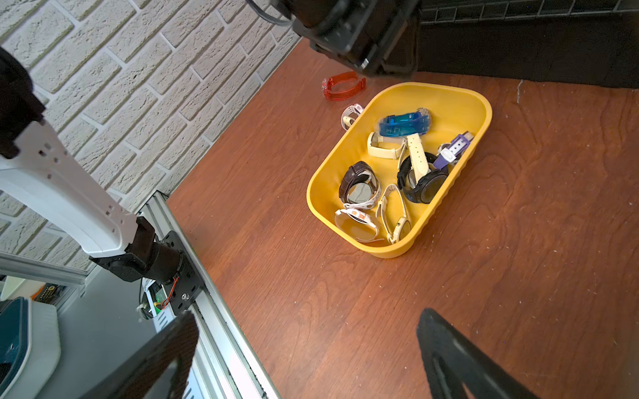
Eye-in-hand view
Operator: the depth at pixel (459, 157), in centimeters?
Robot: 29.6
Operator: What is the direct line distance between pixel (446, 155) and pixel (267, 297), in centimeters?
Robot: 32.1
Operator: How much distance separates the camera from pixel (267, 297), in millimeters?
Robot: 354
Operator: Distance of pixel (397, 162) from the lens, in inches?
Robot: 13.9
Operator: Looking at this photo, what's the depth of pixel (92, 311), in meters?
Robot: 0.525
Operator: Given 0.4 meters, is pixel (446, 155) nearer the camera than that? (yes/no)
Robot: Yes
